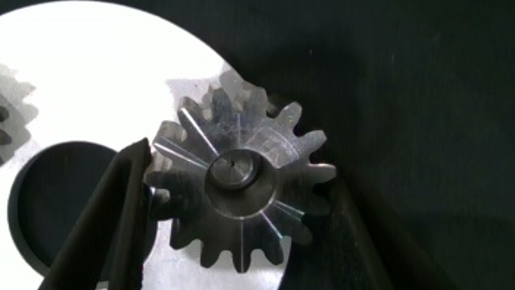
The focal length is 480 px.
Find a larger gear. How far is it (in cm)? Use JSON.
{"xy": [247, 210], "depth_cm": 10.8}
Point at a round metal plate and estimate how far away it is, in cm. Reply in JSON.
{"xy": [92, 68], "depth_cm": 14.8}
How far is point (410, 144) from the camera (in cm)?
15.4
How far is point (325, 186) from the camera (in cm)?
10.9
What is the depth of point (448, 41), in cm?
14.8
